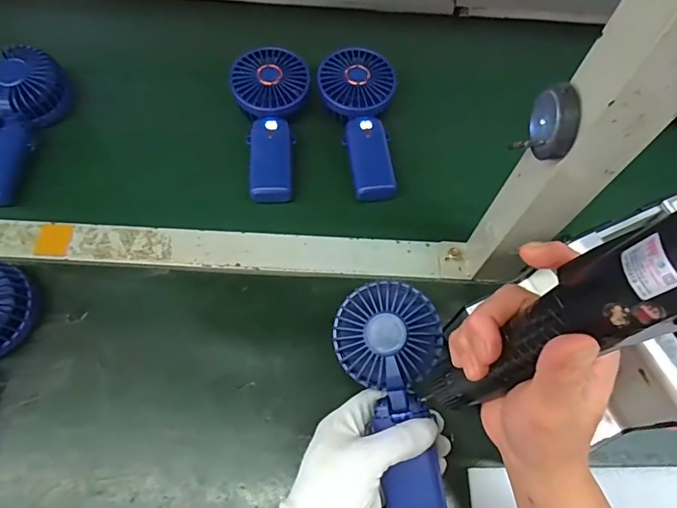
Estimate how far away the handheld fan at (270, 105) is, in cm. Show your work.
Edges: (269, 46), (269, 203)
True size ≈ 17.1 cm
Size in pixels = 203 − 46 = 157 px
Focal length ≈ 460 px
Distance from the camera = focal length × true size ÷ size in pixels = 460 × 17.1 ÷ 157 = 50.1 cm
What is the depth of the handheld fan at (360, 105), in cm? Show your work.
Edges: (342, 48), (393, 197)
True size ≈ 17.4 cm
Size in pixels = √((393 − 342)² + (197 − 48)²) = 157 px
Distance from the camera = focal length × true size ÷ size in pixels = 460 × 17.4 ÷ 157 = 51.0 cm
